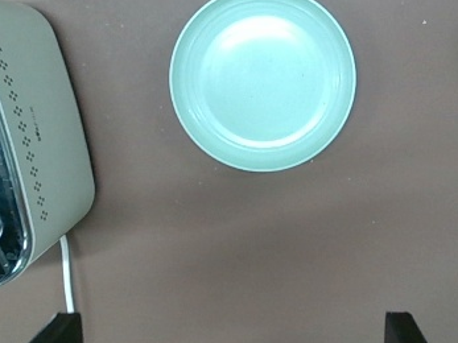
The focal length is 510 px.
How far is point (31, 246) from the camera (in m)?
0.416
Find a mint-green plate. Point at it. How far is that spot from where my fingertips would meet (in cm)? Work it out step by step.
Where the fingertips would meet: at (236, 322), depth ~ 16.4 cm
Mint-green plate: at (261, 65), depth ~ 56.0 cm
Forward = object depth - fingertip depth = 56.0 - 16.4 = 39.6 cm
Right of the fingertips ~ 0.4 cm
Down from the fingertips ~ -13.3 cm
Straight-line distance = sqrt(forward**2 + right**2 + down**2) = sqrt(39.6**2 + 0.4**2 + (-13.3)**2) = 41.8 cm
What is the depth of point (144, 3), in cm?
55.5
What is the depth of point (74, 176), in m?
0.518
